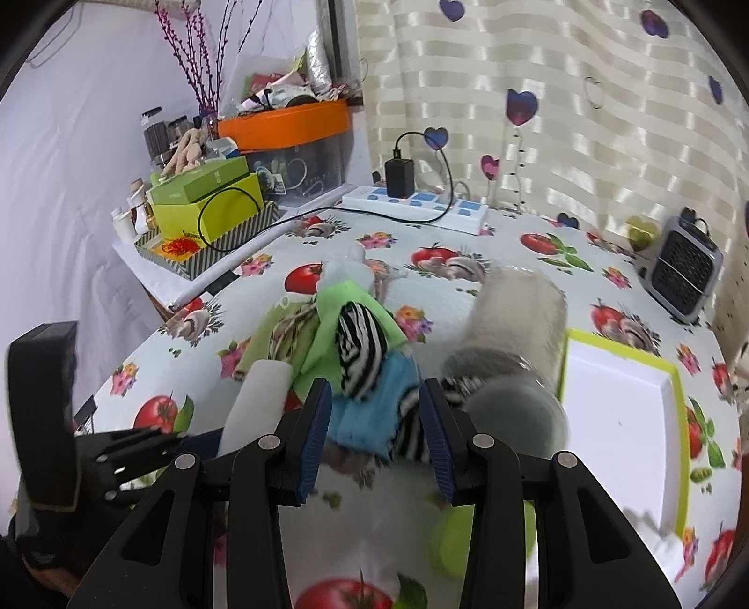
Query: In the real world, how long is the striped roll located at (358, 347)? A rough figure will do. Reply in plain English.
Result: I'd guess 68 millimeters.
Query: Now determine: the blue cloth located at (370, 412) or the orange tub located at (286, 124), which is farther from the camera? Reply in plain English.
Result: Farther: the orange tub
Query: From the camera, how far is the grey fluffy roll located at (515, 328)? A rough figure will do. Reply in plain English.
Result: The depth is 184 millimeters.
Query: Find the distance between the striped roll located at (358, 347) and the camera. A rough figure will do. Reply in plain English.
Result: Depth: 202 millimeters.
